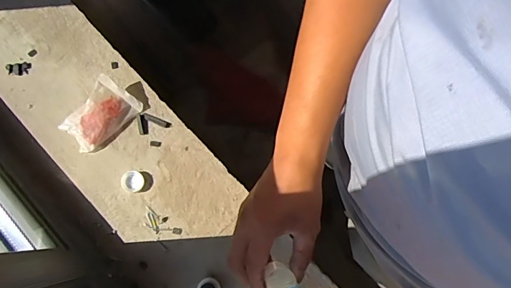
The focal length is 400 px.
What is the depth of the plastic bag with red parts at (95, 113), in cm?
60.2
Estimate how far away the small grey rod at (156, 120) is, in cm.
61.4
